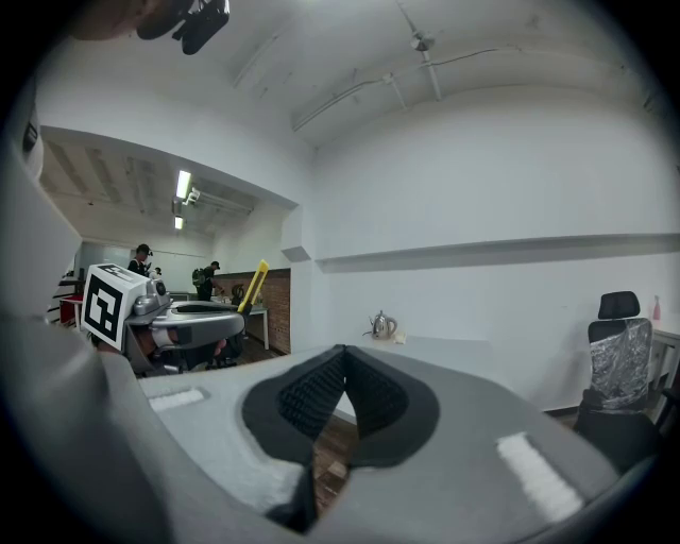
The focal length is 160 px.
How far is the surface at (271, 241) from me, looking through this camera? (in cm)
236 cm
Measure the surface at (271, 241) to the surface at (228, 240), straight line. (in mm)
2418 mm
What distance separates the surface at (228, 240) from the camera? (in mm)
3738 mm
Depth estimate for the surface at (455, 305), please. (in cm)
102 cm
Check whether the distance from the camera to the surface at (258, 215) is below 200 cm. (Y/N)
N
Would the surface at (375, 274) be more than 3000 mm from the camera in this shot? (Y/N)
N
